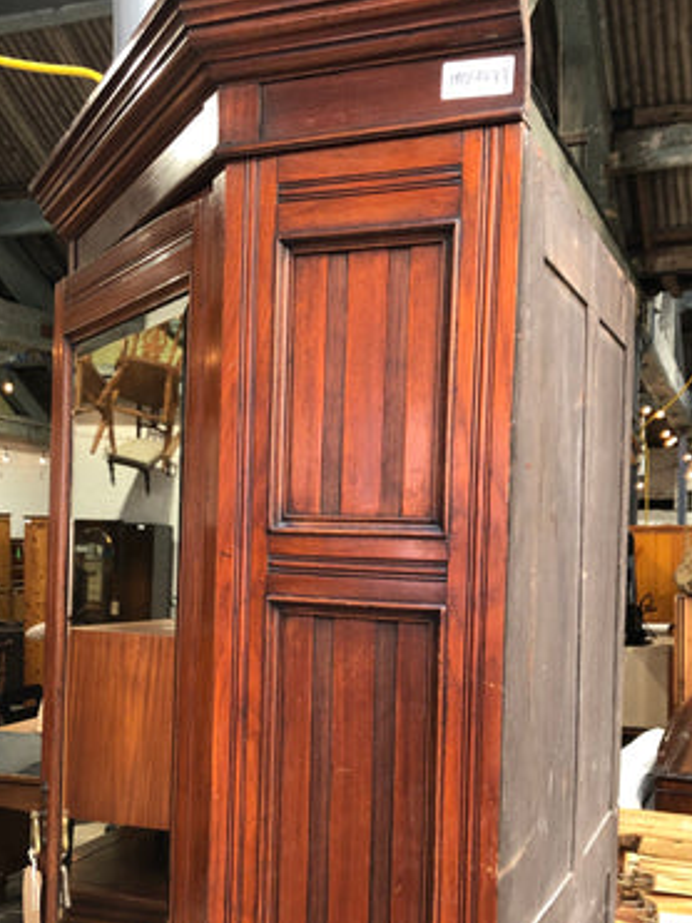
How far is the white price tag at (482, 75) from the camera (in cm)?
105.7
